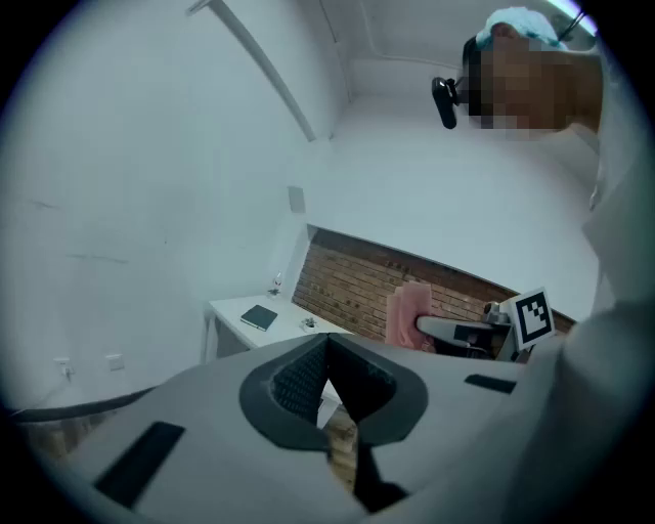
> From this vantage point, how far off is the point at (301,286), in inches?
~55.0 in
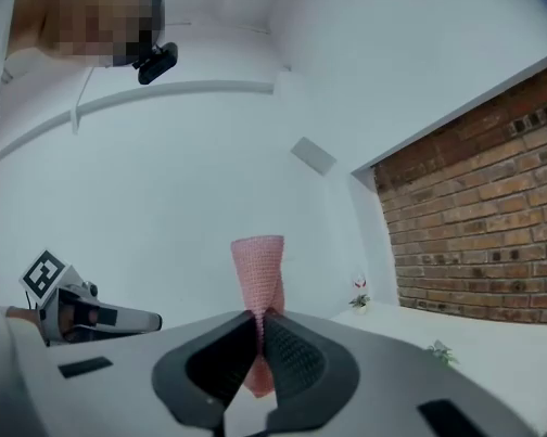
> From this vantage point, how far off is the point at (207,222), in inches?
~26.3 in
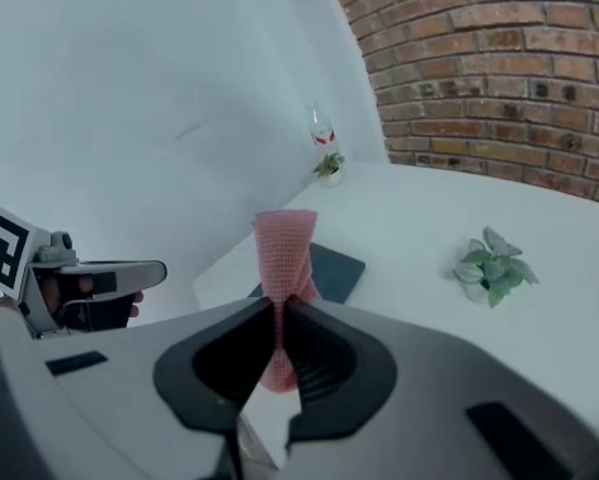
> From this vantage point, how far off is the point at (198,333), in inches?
~2.7 in
